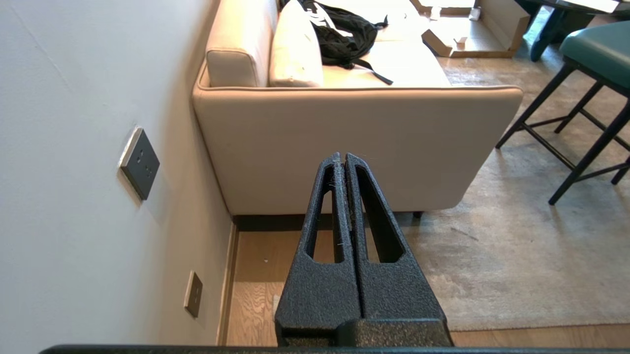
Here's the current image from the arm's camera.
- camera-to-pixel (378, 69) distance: 51.1 inches
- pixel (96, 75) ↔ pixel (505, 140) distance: 66.4 inches
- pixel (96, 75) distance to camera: 15.8 inches
